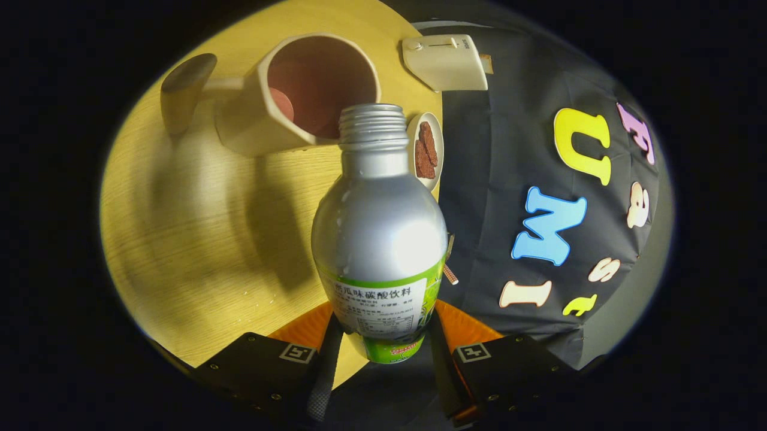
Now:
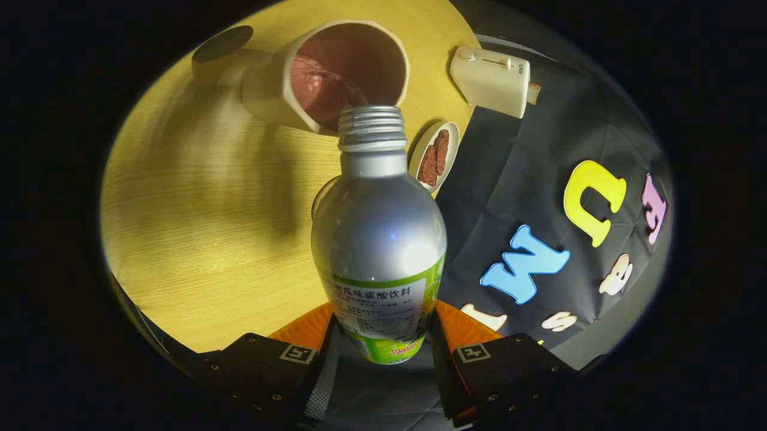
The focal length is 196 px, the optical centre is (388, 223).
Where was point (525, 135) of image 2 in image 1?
[497, 104]
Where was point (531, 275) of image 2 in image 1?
[558, 233]
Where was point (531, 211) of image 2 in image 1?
[532, 172]
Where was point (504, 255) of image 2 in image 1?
[525, 222]
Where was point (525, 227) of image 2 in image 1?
[534, 189]
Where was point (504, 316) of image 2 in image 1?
[548, 282]
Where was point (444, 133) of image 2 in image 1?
[425, 125]
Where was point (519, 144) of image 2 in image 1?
[495, 114]
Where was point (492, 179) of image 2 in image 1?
[484, 155]
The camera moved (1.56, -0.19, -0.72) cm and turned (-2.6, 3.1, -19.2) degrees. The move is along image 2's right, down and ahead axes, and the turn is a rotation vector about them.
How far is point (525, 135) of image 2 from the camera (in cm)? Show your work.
In image 1: (497, 104)
Lens distortion: too large to triangulate
Depth ≈ 50.0 cm
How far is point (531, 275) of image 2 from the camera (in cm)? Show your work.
In image 1: (558, 233)
Lens distortion: too large to triangulate
Depth ≈ 59.5 cm
